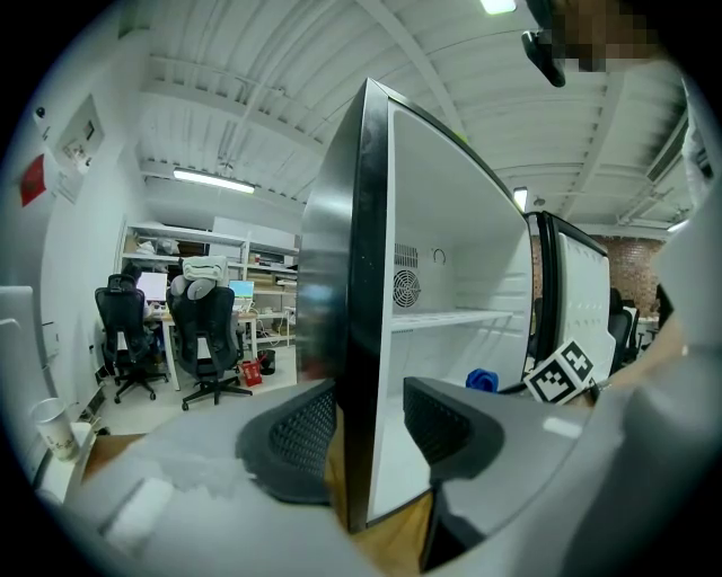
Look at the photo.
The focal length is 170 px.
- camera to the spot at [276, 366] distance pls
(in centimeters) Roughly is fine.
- It's roughly 206 centimeters from the lens.
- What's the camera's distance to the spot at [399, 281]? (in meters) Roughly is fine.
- 0.35 meters or so.
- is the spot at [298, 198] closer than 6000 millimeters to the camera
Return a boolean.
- true
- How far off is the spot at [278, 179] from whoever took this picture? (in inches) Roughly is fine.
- Depth: 95 inches.
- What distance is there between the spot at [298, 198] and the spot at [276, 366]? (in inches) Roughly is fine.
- Estimated: 123 inches.
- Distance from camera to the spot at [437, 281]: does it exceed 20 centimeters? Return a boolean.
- true
